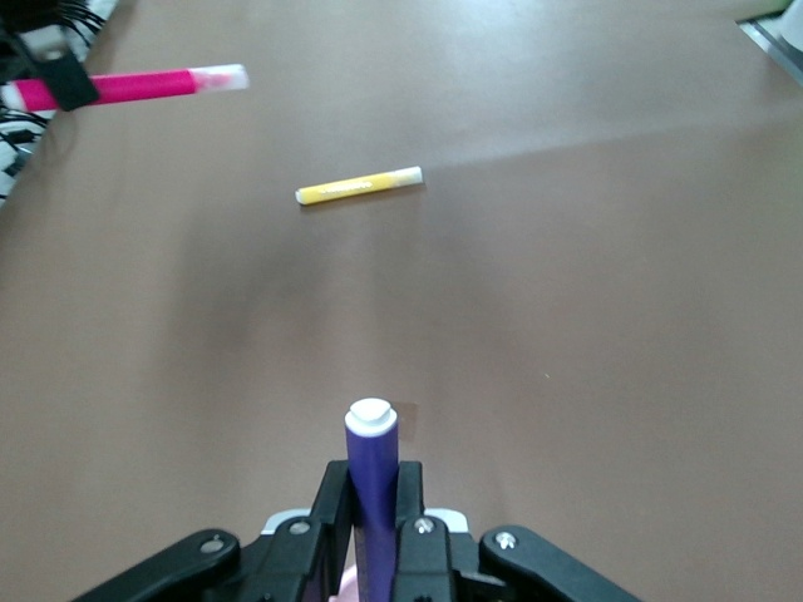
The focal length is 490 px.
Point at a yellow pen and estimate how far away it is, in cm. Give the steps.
Pixel: (374, 182)
Edge pixels: (297, 198), (421, 174)
Size in the image = √((421 - 297)² + (198 - 174)²) = 126 px
Real size ≈ 13.3 cm
Depth = focal length × real size / size in the image = 490 × 13.3 / 126 = 51.7 cm
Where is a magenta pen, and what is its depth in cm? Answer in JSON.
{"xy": [23, 94], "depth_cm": 32.9}
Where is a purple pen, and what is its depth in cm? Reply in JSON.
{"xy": [372, 420], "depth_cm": 14.0}
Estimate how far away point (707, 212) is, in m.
0.44
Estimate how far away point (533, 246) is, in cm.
44.5
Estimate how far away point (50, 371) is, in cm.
43.3
